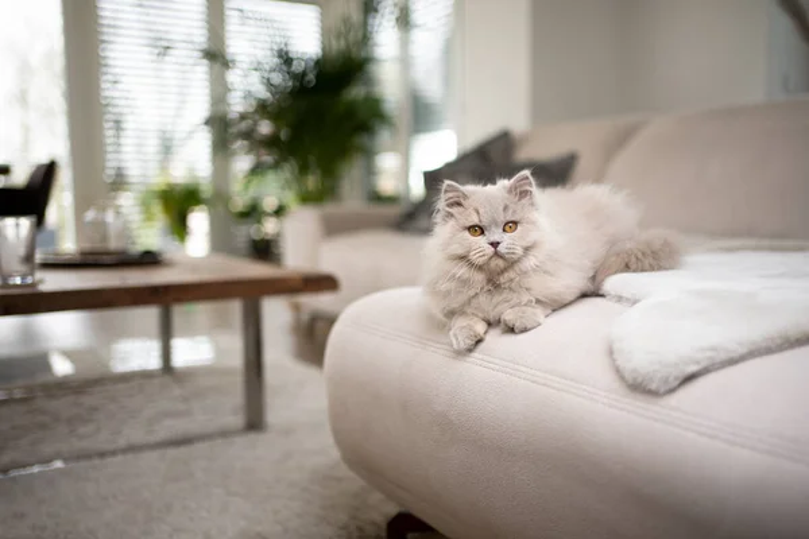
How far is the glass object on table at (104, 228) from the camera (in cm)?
227.0
